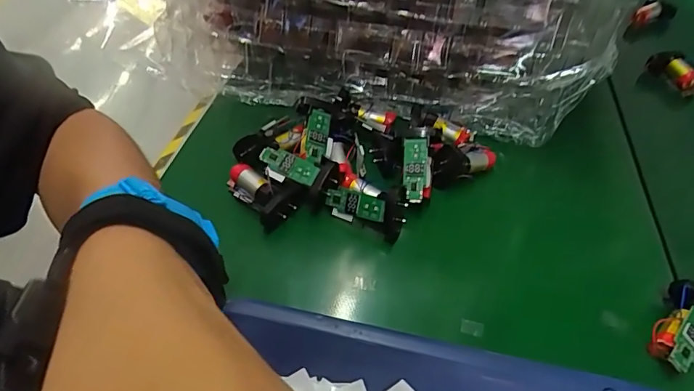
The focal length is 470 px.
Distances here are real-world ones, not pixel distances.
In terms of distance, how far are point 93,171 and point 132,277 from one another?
160mm

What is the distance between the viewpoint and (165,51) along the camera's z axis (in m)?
0.385

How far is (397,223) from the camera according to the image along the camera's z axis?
29.4cm

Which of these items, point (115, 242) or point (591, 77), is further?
point (591, 77)

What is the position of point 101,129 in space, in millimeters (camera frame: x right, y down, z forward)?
(-155, -42, 296)

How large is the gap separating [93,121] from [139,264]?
18.3 centimetres

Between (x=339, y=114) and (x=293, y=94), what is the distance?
0.069m

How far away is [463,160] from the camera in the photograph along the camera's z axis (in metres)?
0.318

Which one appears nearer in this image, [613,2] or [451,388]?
[451,388]

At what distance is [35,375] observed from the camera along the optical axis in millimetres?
159

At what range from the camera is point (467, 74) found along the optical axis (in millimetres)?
336

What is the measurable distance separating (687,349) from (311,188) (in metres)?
0.222

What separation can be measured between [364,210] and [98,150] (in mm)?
168

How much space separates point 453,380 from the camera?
21.2 centimetres

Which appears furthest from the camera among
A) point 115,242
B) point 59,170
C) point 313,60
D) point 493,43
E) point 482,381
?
point 313,60

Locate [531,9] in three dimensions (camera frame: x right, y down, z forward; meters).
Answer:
(0.118, -0.119, 0.300)

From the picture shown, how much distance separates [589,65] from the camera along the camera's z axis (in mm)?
314

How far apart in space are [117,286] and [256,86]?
0.276 m

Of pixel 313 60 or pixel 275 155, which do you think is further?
pixel 313 60

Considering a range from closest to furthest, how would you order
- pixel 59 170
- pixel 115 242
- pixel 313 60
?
pixel 115 242 < pixel 59 170 < pixel 313 60

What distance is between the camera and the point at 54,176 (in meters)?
0.275

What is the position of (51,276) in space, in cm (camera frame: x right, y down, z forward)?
(-10.5, 2.9, 16.6)

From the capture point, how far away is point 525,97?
0.339 meters
